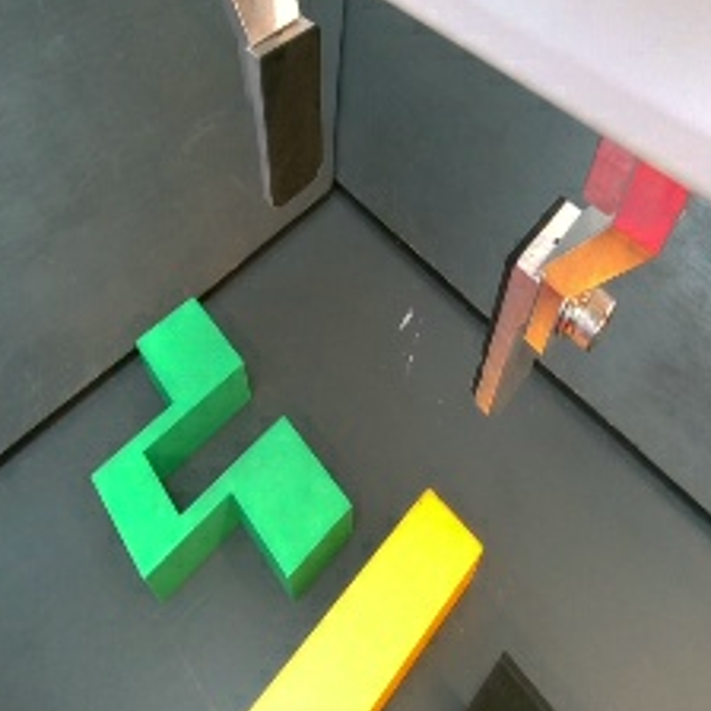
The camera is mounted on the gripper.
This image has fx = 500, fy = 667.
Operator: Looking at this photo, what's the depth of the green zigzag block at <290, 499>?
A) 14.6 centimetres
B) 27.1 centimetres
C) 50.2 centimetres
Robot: B) 27.1 centimetres
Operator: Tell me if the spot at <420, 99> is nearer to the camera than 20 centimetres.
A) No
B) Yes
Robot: A) No
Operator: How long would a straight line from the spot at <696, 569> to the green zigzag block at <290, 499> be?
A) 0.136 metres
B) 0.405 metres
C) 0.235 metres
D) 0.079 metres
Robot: C) 0.235 metres
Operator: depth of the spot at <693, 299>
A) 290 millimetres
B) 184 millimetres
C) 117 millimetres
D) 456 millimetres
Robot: A) 290 millimetres
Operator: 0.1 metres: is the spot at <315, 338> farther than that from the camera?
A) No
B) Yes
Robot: B) Yes
